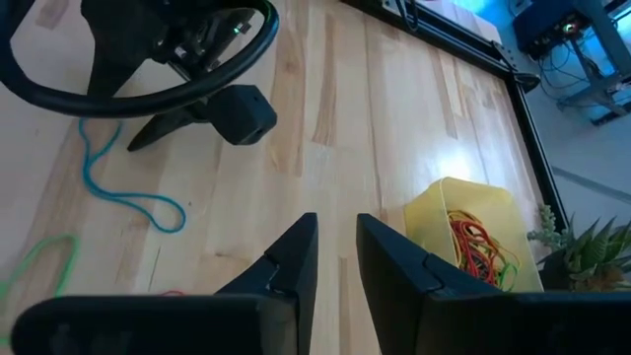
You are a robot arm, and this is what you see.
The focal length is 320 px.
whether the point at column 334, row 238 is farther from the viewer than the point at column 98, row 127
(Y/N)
Y
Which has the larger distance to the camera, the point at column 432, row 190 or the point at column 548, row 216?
the point at column 548, row 216
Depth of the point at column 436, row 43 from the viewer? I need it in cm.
about 58.8 cm
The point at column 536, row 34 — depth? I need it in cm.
about 294.5 cm
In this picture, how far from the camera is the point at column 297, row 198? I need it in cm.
about 33.2 cm
